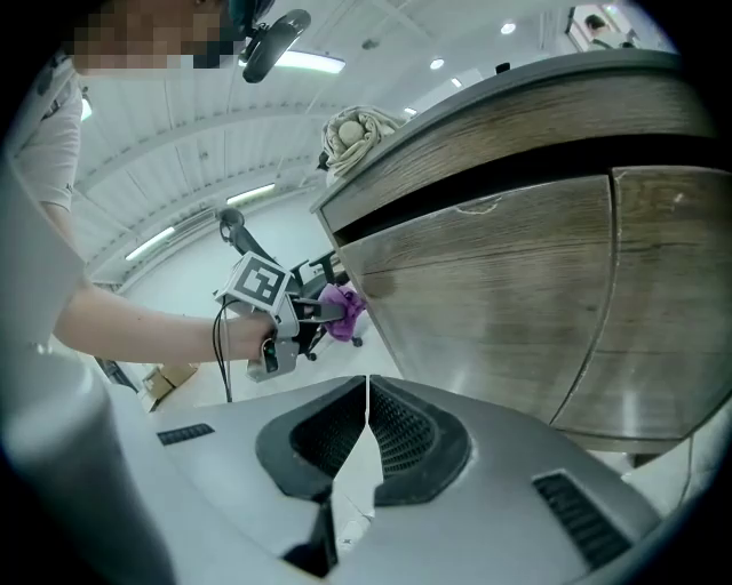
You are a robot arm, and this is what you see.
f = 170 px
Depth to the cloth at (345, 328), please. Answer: 31 cm
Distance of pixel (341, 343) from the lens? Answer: 126 cm
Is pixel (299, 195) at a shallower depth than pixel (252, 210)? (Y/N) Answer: N
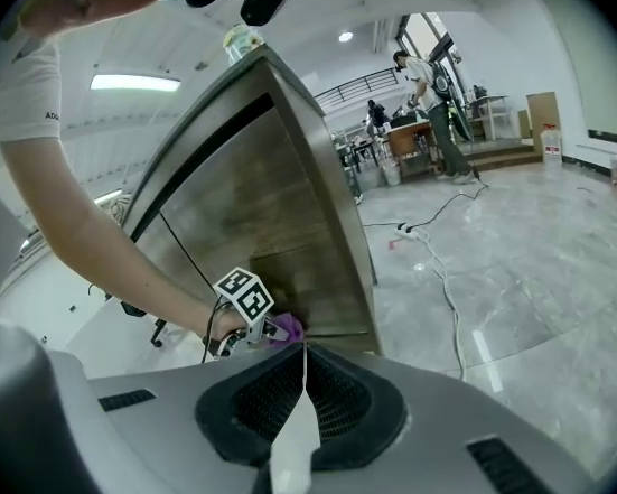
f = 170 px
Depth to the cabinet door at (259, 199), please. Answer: 26 cm
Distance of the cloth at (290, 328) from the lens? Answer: 36 cm
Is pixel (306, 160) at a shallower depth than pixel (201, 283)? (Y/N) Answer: Y
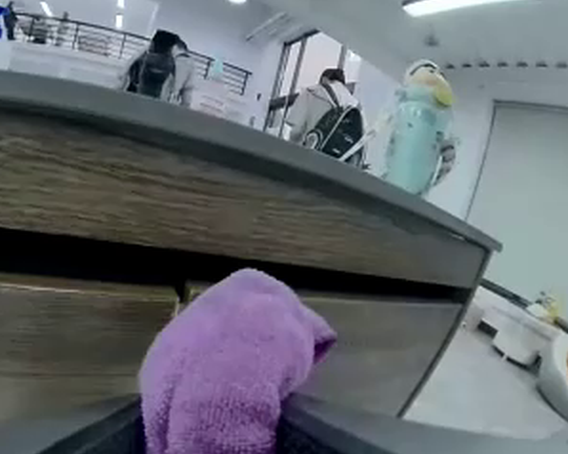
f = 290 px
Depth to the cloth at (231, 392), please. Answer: 6 cm
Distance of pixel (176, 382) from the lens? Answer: 6 cm
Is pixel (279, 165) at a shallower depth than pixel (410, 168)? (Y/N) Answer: Y
